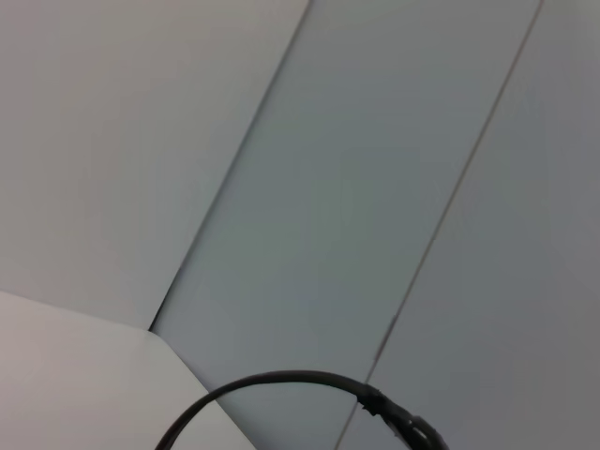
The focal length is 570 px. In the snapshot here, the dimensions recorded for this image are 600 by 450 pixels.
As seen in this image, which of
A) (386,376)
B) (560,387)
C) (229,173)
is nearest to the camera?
(560,387)

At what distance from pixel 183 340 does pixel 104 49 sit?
40.5cm

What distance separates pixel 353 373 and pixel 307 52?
473 mm

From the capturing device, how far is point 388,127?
26.71 inches

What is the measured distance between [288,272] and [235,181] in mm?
204

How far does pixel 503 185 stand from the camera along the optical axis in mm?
549

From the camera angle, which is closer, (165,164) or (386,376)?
(386,376)

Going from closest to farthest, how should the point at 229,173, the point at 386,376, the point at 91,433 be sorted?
1. the point at 91,433
2. the point at 386,376
3. the point at 229,173

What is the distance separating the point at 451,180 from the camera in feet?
1.955

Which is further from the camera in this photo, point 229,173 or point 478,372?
point 229,173

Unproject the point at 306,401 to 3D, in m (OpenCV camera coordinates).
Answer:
(0.000, 0.195, 0.635)

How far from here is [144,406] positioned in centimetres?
59.7

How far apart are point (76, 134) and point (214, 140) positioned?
7.53 inches

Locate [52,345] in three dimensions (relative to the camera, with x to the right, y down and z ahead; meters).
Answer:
(-0.282, 0.132, 0.637)

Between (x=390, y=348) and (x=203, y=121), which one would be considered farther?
(x=203, y=121)

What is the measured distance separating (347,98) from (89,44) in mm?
327

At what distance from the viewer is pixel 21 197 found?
0.715m

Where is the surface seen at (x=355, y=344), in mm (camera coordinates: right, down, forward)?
(53, 128, 613)

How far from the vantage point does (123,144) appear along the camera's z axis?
76.5 cm

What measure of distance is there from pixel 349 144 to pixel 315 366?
27.4 cm

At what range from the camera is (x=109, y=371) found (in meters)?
0.641

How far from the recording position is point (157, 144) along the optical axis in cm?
79.1

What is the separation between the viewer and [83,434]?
0.488 m
